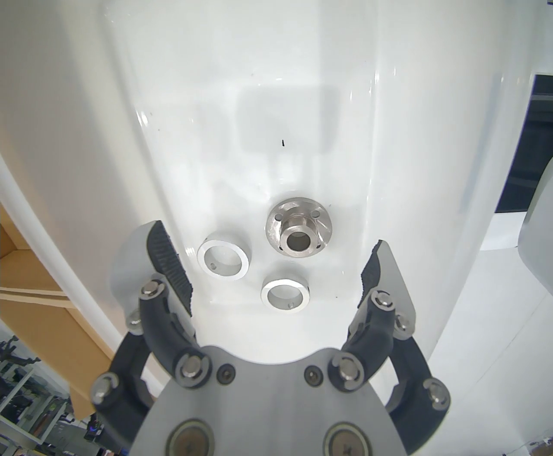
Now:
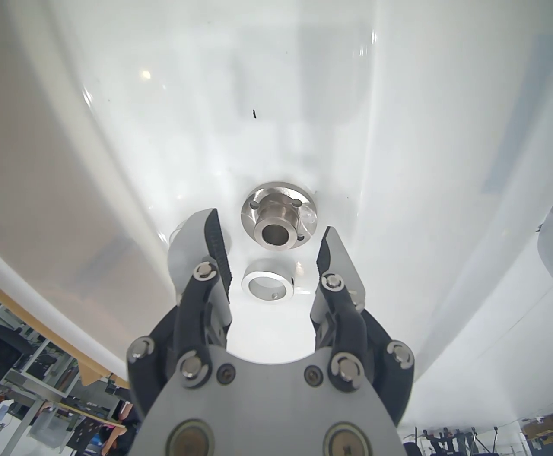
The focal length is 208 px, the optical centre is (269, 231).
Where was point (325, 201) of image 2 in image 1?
[338, 213]
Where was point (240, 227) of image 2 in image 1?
[264, 238]
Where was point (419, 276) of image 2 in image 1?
[419, 278]
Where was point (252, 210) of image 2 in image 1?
[276, 222]
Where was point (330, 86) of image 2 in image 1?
[343, 123]
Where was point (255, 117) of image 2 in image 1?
[283, 146]
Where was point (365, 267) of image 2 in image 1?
hidden
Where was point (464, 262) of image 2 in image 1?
[455, 263]
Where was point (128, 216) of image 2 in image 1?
hidden
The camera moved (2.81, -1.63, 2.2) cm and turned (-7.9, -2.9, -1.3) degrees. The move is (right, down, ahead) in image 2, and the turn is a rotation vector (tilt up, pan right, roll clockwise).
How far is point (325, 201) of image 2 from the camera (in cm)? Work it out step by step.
Match in image 1: (338, 213)
Lens distortion: small
Without the rotation = (338, 213) rotated by (7.9, 2.9, 1.3) degrees = (352, 185)
Parallax in x = 352 - 325 = 27 px
Pixels from centre = 352 - 269 = 83 px
Depth = (focal length * move right - pixels from centre * move ahead) / parallax = (208 * 2.81 - 83 * 2.2) / 27 = (584.48 - 182.6) / 27 = 401.88 / 27 = 14.9 cm
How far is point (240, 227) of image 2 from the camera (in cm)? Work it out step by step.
Match in image 1: (264, 238)
Lens distortion: small
Without the rotation = (264, 238) rotated by (7.9, 2.9, 1.3) degrees = (275, 209)
Parallax in x = 275 - 240 = 35 px
Pixels from centre = 275 - 269 = 6 px
Depth = (focal length * move right - pixels from centre * move ahead) / parallax = (208 * 2.81 - 6 * 2.2) / 35 = (584.48 - 13.2) / 35 = 571.28 / 35 = 16.3 cm
